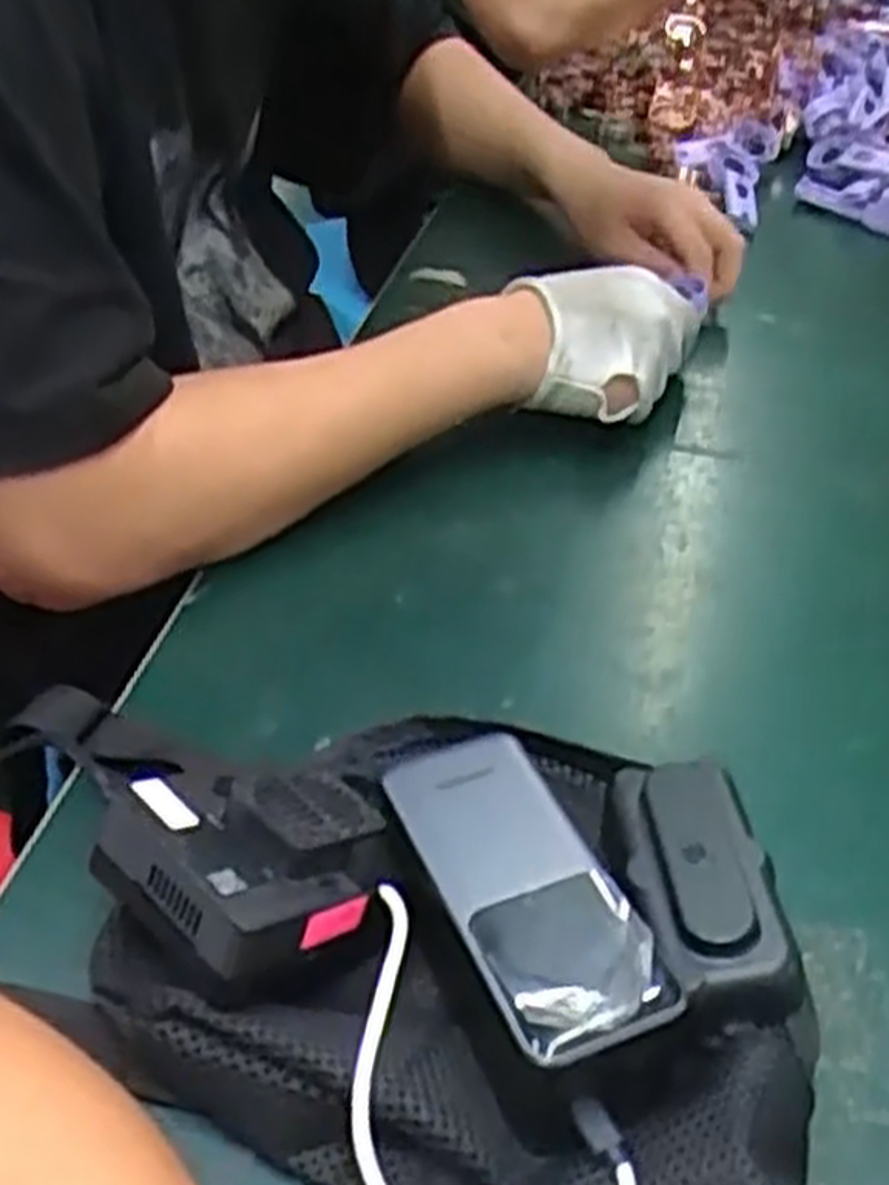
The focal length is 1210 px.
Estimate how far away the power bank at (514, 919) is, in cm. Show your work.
Opposite edges: (456, 743), (617, 1044)
Actual span ~ 11.0 cm
Apparent span = sqrt((617 - 456)**2 + (1044 - 743)**2) = 341 px
Depth = focal length * actual span / apparent span = 1210 * 11.0 / 341 = 39.0 cm
